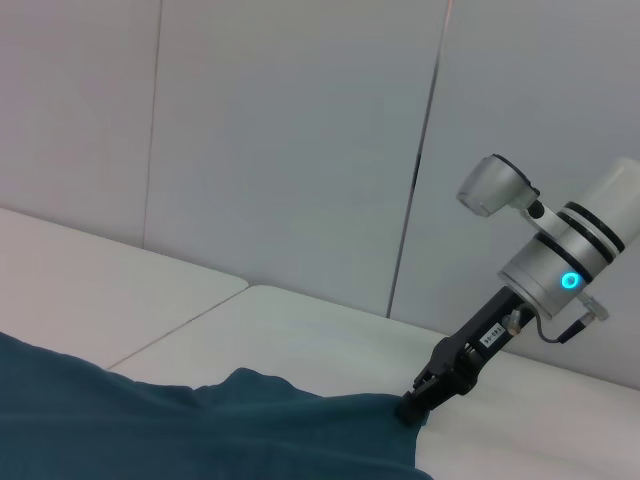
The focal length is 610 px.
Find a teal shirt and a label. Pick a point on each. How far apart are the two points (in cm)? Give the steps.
Teal shirt: pixel (78, 422), depth ≈ 47.5 cm
Label: pixel (492, 335), depth ≈ 50.4 cm
Offset in the image plane ≈ 33.5 cm
Depth offset = 50.4 − 47.5 = 2.9 cm
Distance = √(offset in the image plane² + depth offset²) = √(33.5² + 2.9²) = 33.6 cm
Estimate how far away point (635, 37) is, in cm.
66.4
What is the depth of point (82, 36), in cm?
89.9
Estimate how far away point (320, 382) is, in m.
0.61
